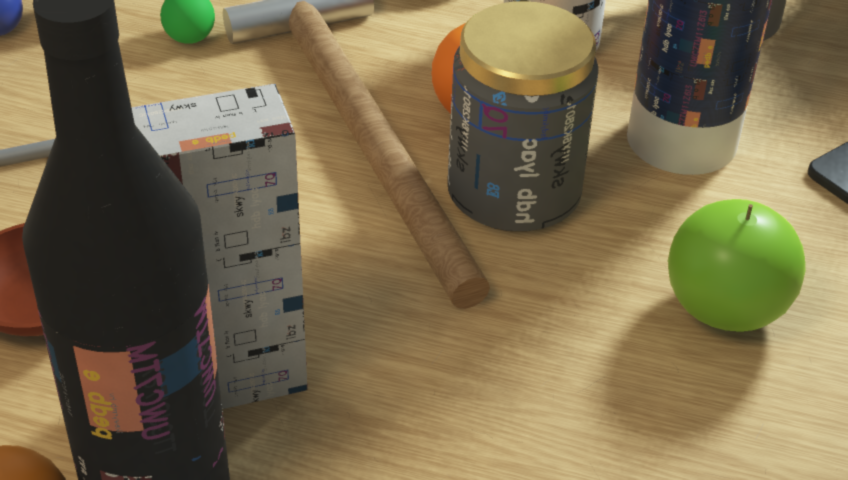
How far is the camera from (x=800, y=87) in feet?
3.283

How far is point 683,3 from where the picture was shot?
842 mm

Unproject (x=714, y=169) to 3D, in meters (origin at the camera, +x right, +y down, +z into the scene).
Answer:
(0.195, -0.047, 0.927)

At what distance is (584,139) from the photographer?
847 millimetres

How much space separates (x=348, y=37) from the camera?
103.2 cm

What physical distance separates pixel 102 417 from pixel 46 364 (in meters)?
0.172

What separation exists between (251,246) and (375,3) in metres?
0.423

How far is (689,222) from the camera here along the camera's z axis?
80.0 centimetres

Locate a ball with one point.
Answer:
(187, 19)

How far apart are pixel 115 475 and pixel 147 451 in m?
0.025

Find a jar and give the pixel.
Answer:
[521,115]

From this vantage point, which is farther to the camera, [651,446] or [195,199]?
[651,446]

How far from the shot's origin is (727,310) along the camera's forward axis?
0.781 m

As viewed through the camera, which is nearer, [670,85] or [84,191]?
[84,191]

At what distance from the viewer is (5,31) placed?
3.308 feet

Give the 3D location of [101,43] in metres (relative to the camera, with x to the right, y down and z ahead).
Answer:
(-0.122, -0.074, 0.520)

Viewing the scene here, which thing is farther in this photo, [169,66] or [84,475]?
[169,66]

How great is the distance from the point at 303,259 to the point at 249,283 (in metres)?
0.149

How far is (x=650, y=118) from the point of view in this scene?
2.987 ft
